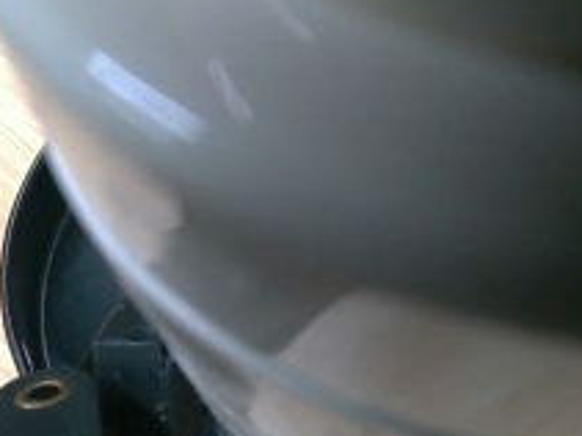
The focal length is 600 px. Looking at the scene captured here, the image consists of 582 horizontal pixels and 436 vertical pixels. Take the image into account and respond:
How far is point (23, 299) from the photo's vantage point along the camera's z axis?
0.786ft

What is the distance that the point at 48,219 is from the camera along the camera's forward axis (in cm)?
26.6

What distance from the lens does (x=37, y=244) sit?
0.849ft

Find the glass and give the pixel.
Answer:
[500, 180]

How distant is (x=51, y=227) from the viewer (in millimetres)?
271
